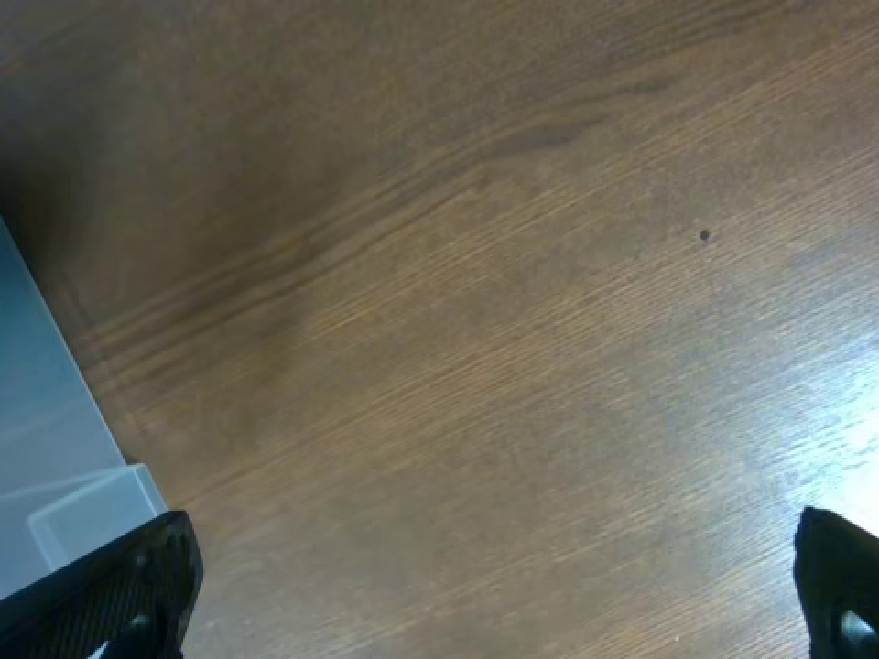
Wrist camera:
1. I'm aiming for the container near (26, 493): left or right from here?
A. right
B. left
B
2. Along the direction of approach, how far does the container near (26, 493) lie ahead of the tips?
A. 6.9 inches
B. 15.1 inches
A
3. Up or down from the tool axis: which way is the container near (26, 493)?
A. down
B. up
A
